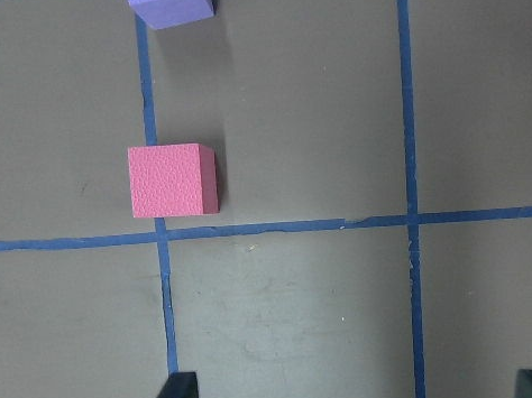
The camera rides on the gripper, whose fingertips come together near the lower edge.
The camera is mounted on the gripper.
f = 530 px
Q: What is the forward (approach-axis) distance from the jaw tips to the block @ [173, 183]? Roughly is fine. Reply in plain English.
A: The axial distance from the jaws to the block @ [173, 183] is 29 cm.
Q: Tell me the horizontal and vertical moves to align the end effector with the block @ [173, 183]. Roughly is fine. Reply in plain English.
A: The end effector points straight at the block @ [173, 183] after shifting 14 cm to the left and 4 cm up.
